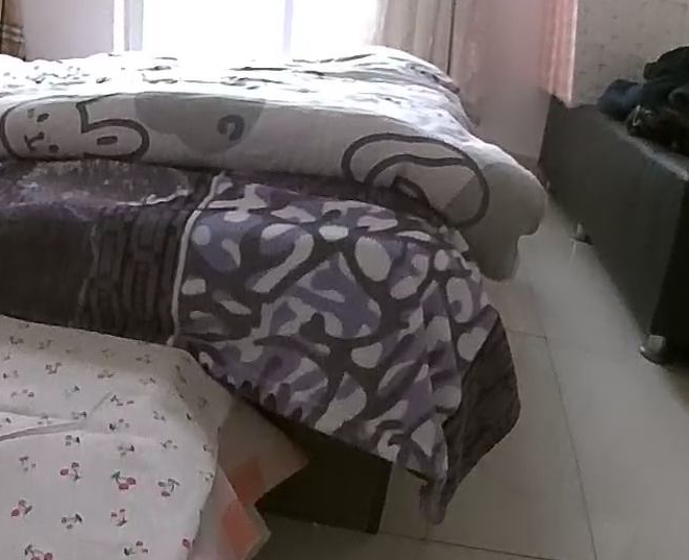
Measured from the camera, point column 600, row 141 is 159.7 cm away.
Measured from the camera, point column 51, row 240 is 55.7 cm away.
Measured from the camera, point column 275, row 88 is 114.6 cm away.
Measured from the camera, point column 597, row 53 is 181.2 cm away.
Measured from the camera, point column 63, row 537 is 31.1 cm away.
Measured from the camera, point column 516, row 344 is 117.5 cm away.
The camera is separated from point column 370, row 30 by 236.3 cm.
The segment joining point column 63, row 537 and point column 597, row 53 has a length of 197.2 cm.
